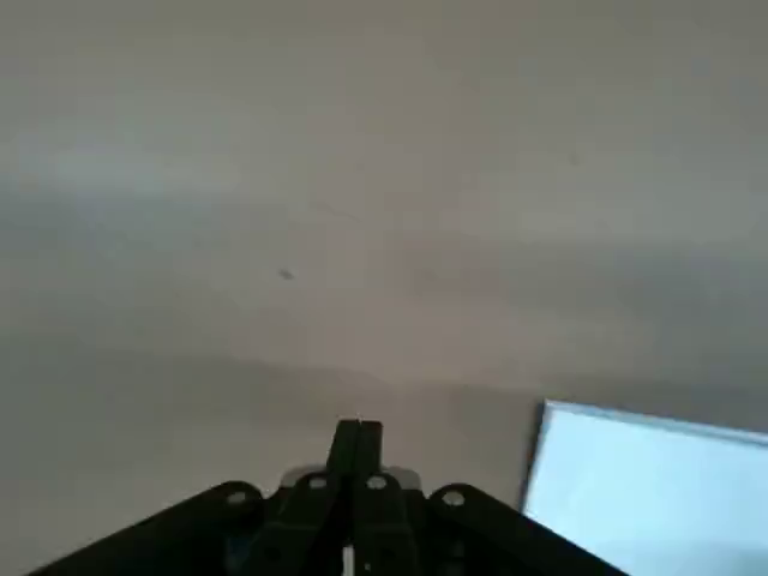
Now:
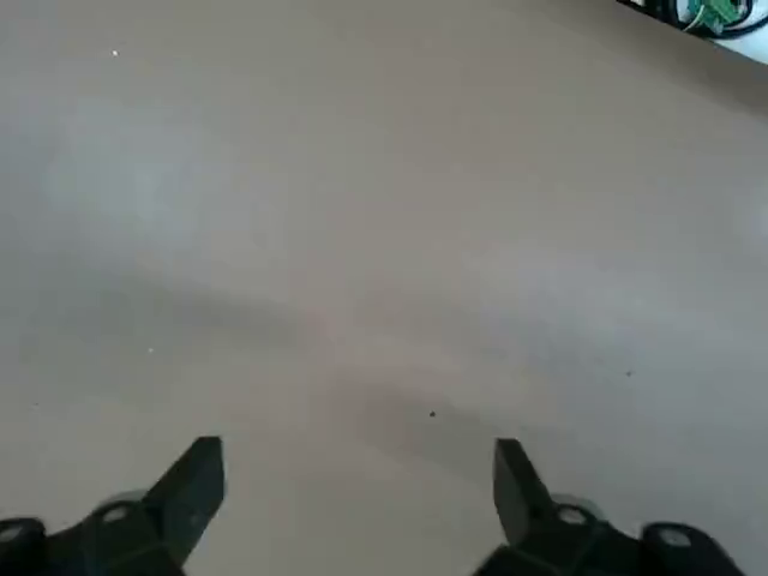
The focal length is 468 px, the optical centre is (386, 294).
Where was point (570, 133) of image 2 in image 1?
out of view
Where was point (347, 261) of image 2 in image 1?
[128, 85]
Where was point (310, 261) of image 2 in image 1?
[79, 97]
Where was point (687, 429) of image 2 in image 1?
[689, 236]
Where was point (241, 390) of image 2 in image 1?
[40, 294]
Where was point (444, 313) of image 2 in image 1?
[280, 132]
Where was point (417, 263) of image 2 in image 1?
[224, 67]
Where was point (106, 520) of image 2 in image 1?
on the gripper
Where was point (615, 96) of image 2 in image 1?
out of view
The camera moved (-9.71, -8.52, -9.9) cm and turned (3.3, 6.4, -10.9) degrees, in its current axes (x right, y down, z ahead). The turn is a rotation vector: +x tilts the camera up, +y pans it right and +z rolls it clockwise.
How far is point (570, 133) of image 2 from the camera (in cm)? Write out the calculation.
In image 1: out of view, so can't triangulate
Depth by eye ≈ 30.6 cm
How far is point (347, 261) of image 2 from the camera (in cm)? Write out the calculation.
In image 1: (128, 85)
Lens distortion: small
Without the rotation = (128, 85) rotated by (-3.3, -6.4, 10.9) degrees = (109, 53)
Shift in x = 109 − 347 = -238 px
Pixels from centre = 109 − 386 = -277 px
Depth = (focal length × move right − pixels from centre × move ahead) / shift = (468 × (-9.71) − (-277) × (-9.9)) / (-238) = (-4544.28 − 2742.3) / (-238) = -7286.58 / (-238) = 30.6 cm
